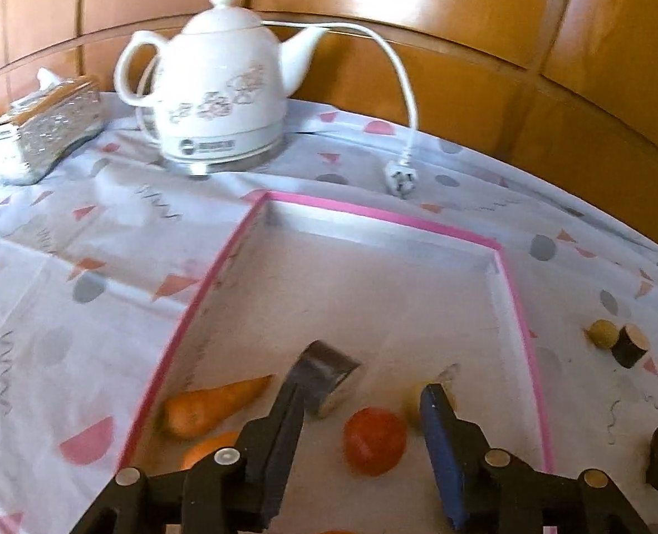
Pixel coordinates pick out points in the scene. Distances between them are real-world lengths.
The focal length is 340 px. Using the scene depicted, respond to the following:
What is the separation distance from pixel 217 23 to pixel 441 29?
25.4cm

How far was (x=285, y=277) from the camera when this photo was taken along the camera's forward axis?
22.4 cm

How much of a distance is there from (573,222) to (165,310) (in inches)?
18.13

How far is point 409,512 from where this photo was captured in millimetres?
123

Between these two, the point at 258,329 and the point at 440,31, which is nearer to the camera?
the point at 258,329

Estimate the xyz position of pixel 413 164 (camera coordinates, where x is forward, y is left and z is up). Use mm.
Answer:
(390, -99, 124)

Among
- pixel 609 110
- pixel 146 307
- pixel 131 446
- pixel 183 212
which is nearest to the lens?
pixel 131 446

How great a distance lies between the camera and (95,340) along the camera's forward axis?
6.79 inches

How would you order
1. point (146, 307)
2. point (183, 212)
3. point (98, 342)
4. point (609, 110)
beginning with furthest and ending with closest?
point (609, 110) → point (183, 212) → point (146, 307) → point (98, 342)

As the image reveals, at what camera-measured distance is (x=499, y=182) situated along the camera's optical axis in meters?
0.40

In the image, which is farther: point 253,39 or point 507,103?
point 507,103

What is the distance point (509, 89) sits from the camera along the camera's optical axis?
0.35 m

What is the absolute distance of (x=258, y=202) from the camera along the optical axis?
9.34 inches

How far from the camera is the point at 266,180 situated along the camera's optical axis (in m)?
0.30

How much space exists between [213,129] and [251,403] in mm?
253

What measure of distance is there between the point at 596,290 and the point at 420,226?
0.716 ft

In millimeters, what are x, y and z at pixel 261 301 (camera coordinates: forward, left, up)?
(207, 41, -21)

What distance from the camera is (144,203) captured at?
270mm

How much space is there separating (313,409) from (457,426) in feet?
0.25

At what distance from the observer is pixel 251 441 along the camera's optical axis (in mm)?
79

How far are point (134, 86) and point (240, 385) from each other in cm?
54.7

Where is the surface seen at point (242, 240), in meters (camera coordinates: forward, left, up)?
(0.219, 0.057, 0.018)

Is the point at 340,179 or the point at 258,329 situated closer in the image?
the point at 258,329
